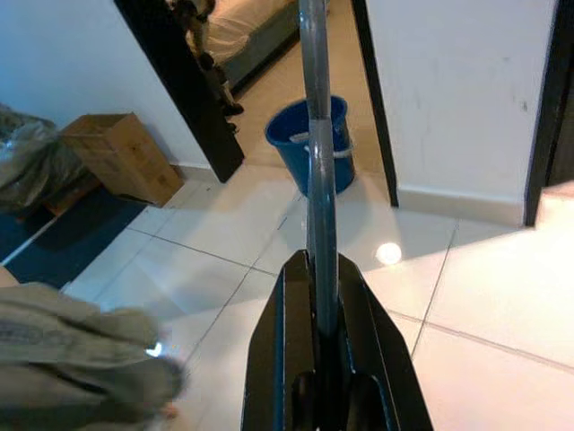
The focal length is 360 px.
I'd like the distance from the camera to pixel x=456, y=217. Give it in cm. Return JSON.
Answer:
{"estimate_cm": 102.7}
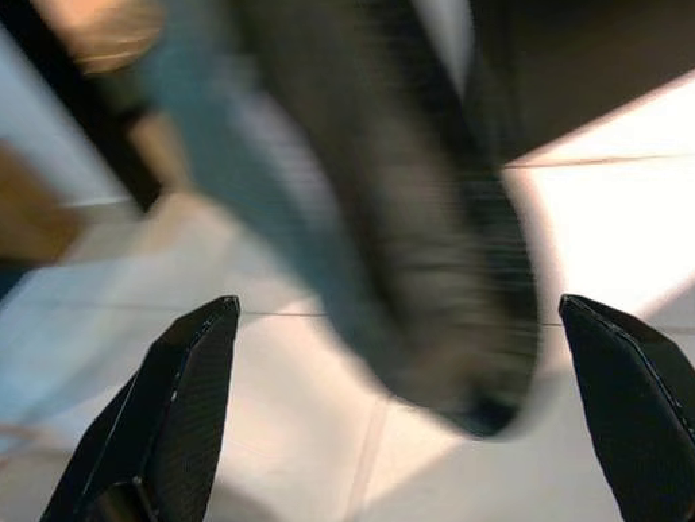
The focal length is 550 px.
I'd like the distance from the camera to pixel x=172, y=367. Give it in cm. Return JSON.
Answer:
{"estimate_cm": 8.5}
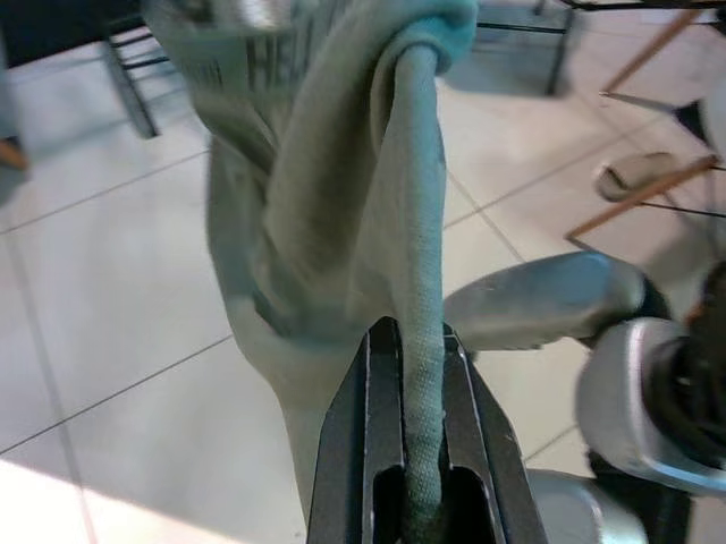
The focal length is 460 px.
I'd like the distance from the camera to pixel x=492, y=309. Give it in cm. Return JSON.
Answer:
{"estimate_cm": 53.6}
